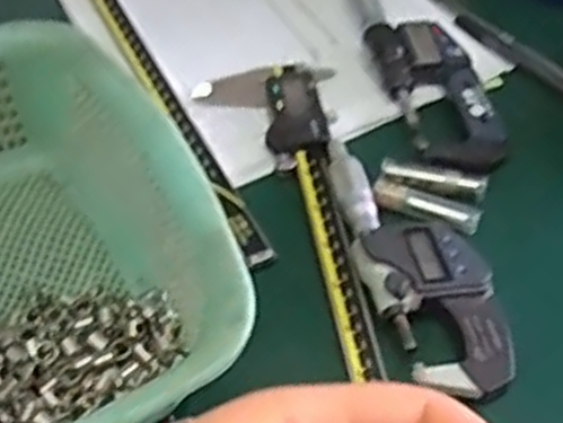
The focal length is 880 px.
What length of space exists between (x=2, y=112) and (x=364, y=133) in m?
0.199

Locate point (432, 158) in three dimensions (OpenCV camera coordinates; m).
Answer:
(0.083, -0.029, 0.483)

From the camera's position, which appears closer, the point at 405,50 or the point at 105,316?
the point at 105,316

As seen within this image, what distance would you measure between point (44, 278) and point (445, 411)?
26.7 cm

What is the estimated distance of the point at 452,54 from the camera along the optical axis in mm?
524

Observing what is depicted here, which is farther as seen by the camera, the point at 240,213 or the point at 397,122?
the point at 397,122

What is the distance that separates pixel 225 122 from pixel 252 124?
0.053 feet

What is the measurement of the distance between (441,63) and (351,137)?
7.1 cm

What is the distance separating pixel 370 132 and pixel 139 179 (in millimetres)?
158

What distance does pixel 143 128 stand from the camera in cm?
40.0

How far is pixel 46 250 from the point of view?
43.9cm

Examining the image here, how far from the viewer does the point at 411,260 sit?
418 mm

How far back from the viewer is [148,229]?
1.317 ft

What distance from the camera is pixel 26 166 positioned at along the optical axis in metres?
0.462

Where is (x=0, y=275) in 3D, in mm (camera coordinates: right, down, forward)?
(-140, 32, 431)

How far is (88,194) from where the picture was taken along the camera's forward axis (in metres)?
0.440

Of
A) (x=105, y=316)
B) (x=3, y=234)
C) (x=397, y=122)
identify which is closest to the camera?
(x=105, y=316)

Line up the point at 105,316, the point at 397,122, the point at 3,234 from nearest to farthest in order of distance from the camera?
1. the point at 105,316
2. the point at 3,234
3. the point at 397,122

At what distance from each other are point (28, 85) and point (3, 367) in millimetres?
148

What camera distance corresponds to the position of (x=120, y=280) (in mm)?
416

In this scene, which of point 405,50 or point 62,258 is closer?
point 62,258

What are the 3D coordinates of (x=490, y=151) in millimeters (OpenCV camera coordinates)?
(114, -33, 485)

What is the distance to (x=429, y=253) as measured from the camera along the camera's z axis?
16.66 inches
